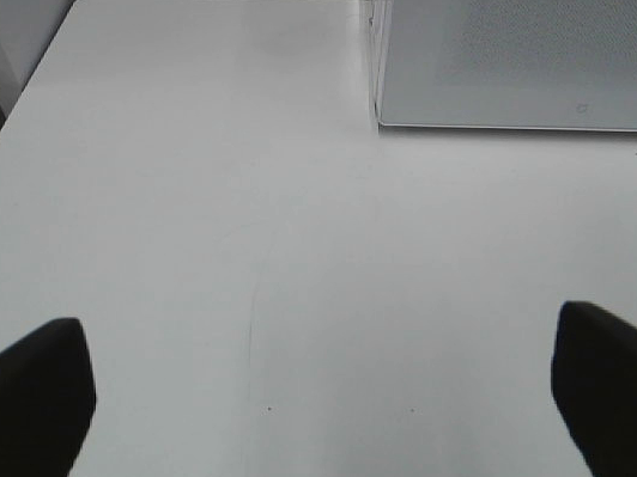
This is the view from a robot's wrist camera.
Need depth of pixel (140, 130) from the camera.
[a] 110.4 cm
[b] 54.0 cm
b
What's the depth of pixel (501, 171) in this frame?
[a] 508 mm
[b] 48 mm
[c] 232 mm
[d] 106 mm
a
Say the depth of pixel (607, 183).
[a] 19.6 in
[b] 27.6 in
a
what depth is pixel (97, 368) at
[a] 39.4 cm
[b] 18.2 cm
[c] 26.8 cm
a
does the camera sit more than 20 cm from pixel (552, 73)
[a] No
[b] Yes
b
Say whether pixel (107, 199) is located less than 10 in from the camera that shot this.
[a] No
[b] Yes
a
